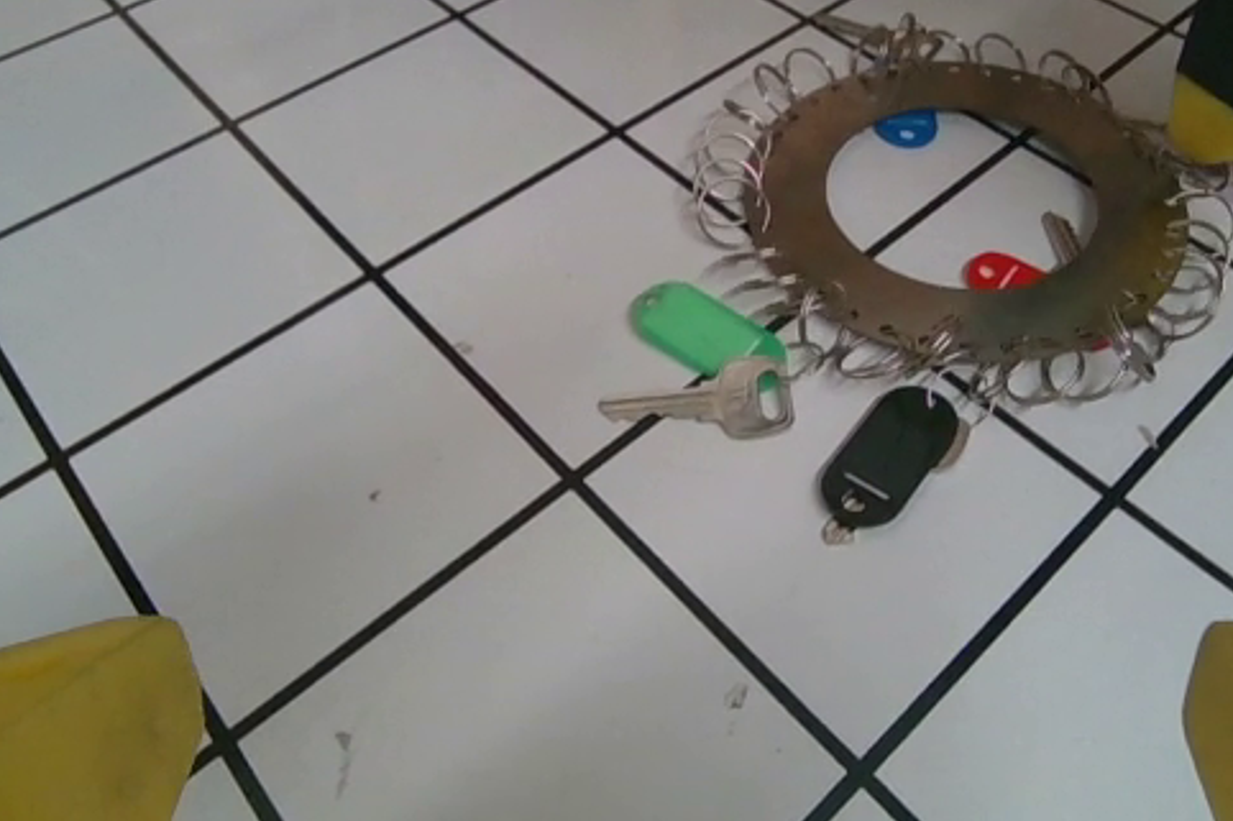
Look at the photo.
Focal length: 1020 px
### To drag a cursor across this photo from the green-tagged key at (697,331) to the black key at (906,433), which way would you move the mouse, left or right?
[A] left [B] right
[B] right

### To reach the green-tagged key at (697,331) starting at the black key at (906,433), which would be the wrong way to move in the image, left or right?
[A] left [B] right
[B] right

